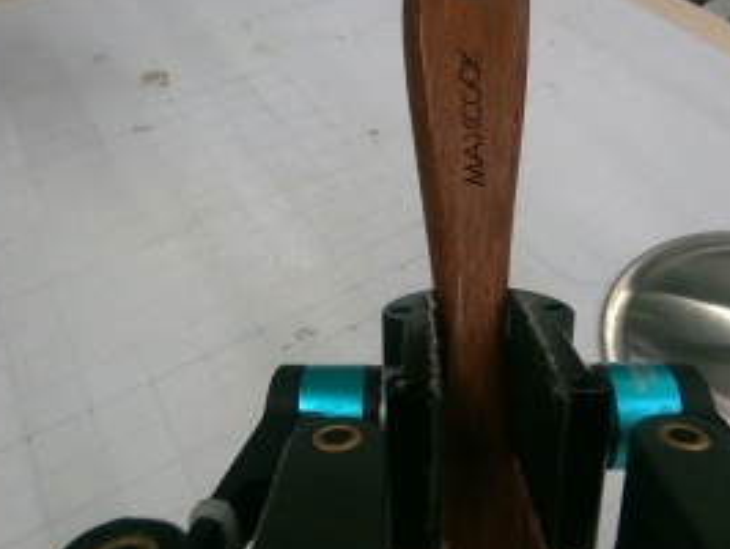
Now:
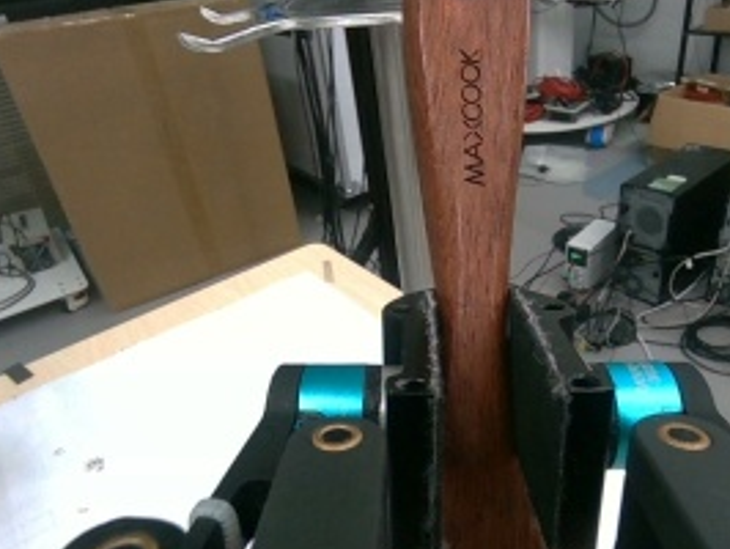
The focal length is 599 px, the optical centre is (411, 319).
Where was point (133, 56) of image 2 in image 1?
out of view
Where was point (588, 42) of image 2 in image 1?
out of view
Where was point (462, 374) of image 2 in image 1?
moved
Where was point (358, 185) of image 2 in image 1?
out of view
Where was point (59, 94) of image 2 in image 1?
out of view
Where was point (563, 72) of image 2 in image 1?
out of view
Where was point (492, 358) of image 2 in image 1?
moved
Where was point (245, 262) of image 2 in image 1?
out of view
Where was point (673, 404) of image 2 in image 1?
on the gripper
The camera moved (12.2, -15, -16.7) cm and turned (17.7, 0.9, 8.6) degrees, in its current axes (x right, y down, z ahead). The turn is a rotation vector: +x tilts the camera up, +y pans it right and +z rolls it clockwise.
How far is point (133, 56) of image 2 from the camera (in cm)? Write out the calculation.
Match in image 1: out of view, so can't triangulate
Estimated depth ≈ 177.9 cm
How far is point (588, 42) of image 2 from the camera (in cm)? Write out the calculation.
Match in image 1: out of view, so can't triangulate
Estimated depth ≈ 326.1 cm
